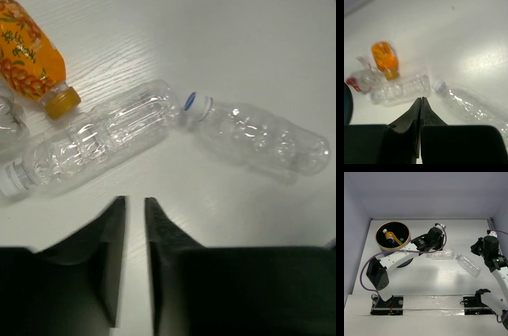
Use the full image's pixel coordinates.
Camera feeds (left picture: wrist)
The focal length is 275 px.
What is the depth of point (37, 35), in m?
0.28
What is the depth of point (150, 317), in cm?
36.2
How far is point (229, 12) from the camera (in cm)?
38.2
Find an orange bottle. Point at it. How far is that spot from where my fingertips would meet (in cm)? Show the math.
Where the fingertips would meet: at (134, 201), depth ~ 14.9 cm
Orange bottle: at (18, 52), depth ~ 25.6 cm
Forward = object depth - fingertip depth = 25.6 - 14.9 = 10.7 cm
Right of the fingertips ~ -11.5 cm
Down from the fingertips ~ -12.9 cm
Straight-line distance = sqrt(forward**2 + right**2 + down**2) = sqrt(10.7**2 + (-11.5)**2 + (-12.9)**2) = 20.3 cm
